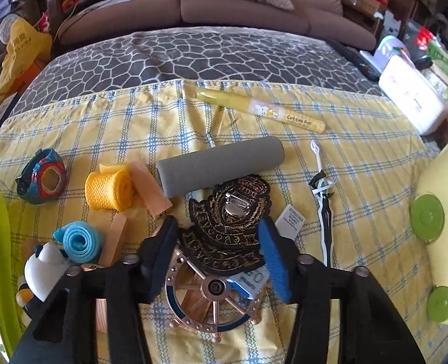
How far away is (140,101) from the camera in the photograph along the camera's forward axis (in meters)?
0.201

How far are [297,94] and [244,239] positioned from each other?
20.9 cm

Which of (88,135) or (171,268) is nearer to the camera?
(171,268)

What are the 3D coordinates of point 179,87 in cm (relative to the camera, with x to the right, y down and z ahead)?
(-5.1, -10.8, 20.8)

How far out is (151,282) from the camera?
0.069 metres

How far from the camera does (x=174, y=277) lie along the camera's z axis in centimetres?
10.7

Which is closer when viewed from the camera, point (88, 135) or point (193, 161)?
point (193, 161)

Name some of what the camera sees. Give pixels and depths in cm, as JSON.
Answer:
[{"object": "wheel ornament", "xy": [210, 292], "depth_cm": 10.9}]

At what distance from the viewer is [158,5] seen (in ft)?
1.859

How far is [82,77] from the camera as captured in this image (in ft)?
0.746

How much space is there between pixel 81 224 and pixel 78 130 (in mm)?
129

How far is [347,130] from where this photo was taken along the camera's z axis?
21.6 cm

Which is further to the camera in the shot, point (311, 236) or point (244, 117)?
point (244, 117)

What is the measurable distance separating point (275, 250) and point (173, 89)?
20.0 cm

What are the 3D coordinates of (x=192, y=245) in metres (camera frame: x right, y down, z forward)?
(-0.019, 0.038, 0.116)

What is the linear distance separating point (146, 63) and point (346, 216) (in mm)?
316

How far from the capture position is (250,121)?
7.96 inches

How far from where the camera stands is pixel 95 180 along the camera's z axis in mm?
120
